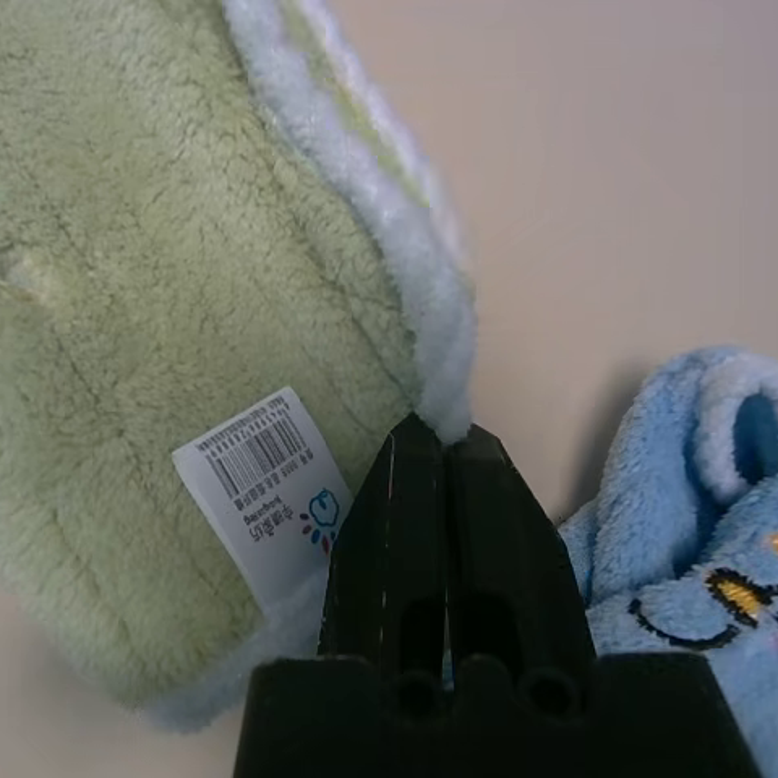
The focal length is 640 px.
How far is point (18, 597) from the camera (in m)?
0.108
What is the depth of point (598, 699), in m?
0.062
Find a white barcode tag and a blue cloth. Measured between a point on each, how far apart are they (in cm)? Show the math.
White barcode tag: at (263, 483), depth ≈ 12.5 cm
Blue cloth: at (718, 551), depth ≈ 12.2 cm
Offset in the image plane ≈ 8.9 cm
Depth offset = 12.5 − 12.2 = 0.3 cm
Distance = √(offset in the image plane² + depth offset²) = √(8.9² + 0.3²) = 8.9 cm
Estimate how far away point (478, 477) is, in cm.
10.3
